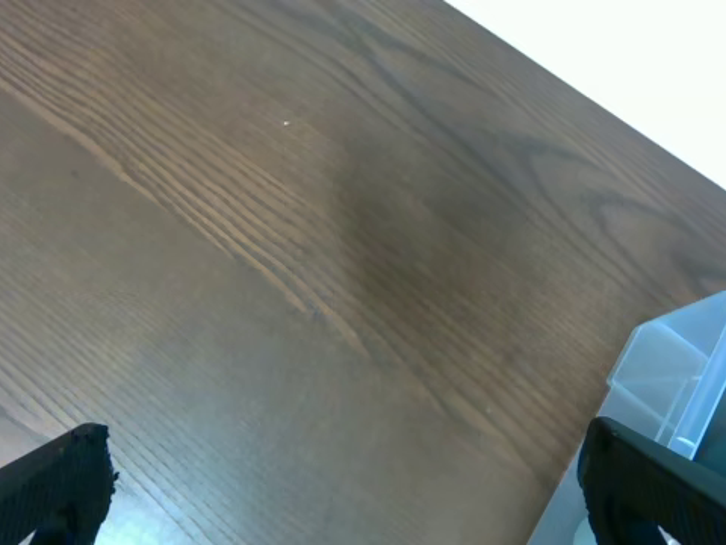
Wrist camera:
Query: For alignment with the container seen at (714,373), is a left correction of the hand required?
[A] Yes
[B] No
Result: [B]
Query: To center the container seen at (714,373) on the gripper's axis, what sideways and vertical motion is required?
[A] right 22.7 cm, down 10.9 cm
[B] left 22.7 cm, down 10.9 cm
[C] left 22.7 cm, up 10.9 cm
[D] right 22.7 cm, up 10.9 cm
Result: [A]
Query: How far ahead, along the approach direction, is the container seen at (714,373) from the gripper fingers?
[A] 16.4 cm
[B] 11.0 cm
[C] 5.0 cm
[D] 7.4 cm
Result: [A]
